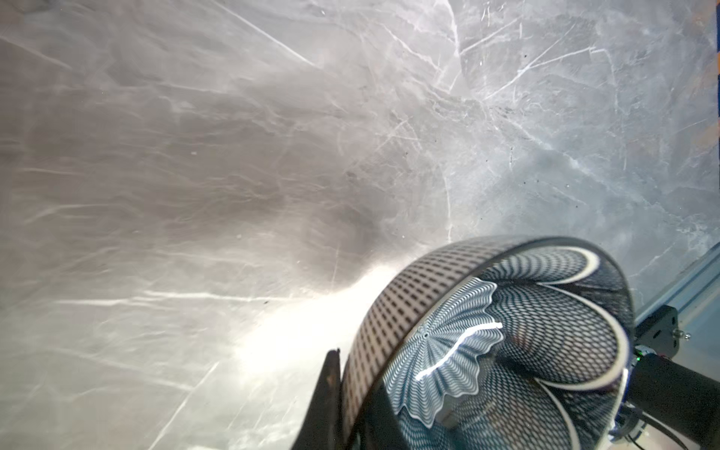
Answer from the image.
Please report the distance between the lens and the surface at (107, 20). Report lengths in m. Roughly is fine. Answer: 0.13 m.
Which is more close to camera, the surface at (365, 414) or the surface at (400, 71)? Answer: The surface at (365, 414).
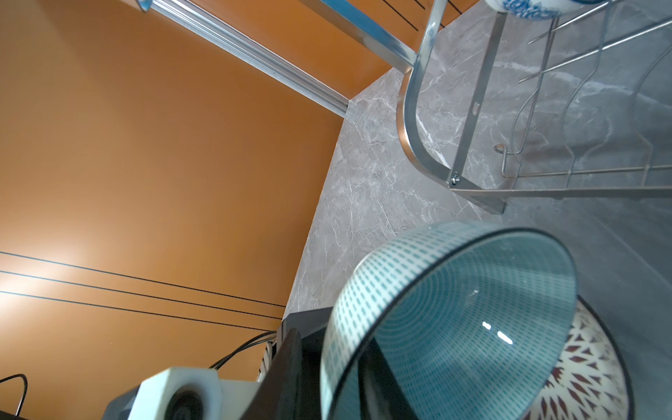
Please report the distance between the lens and the surface at (182, 250). Report lengths in m. Roughly is fine. Answer: 0.61 m.
Which is more close to camera, the surface at (226, 119) or the surface at (451, 397)? Answer: The surface at (451, 397).
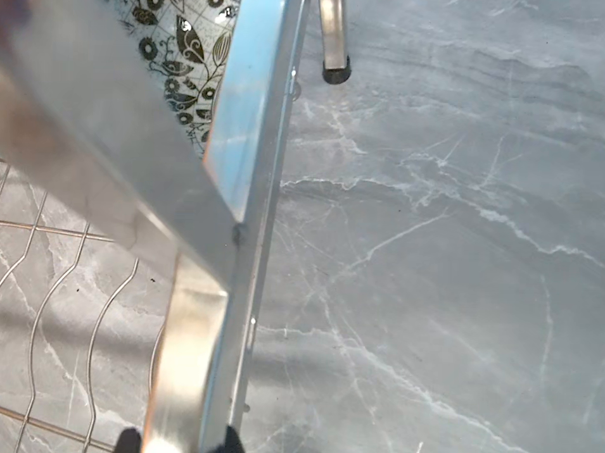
Please report the distance between the lens and the surface at (273, 107). Report lengths in m. Roughly is fine. Answer: 0.10 m.
Which is more close to camera, the surface at (592, 11) or the surface at (534, 296)? Answer: The surface at (534, 296).
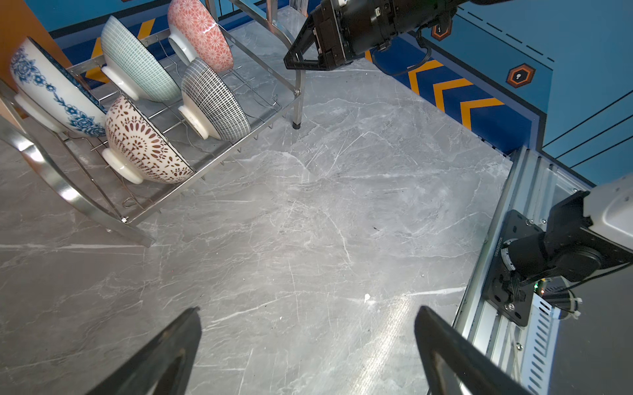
Please report the distance between the lens and the surface at (495, 322). Report lengths in m. Roughly is fine. Answer: 0.35 m.
Which is more close to camera, the surface at (485, 258) or the surface at (56, 218)? Answer: The surface at (56, 218).
